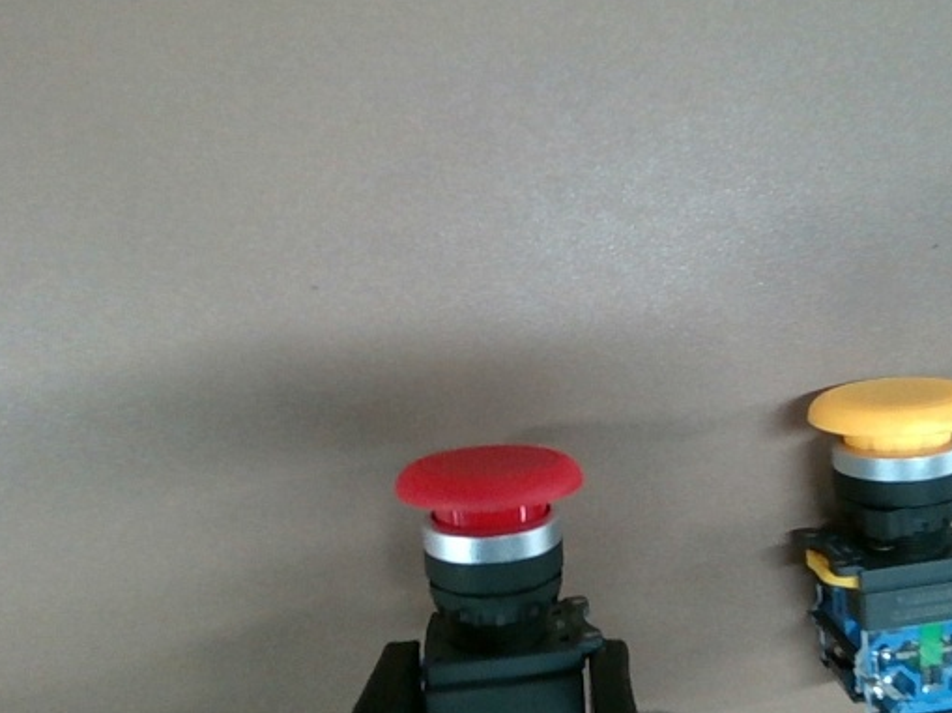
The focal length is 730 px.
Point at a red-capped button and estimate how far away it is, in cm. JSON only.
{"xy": [485, 489], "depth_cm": 14.3}
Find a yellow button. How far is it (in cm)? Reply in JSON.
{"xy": [896, 414], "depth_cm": 15.7}
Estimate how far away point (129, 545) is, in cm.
18.2
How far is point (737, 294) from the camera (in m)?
0.180
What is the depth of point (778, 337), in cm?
18.2
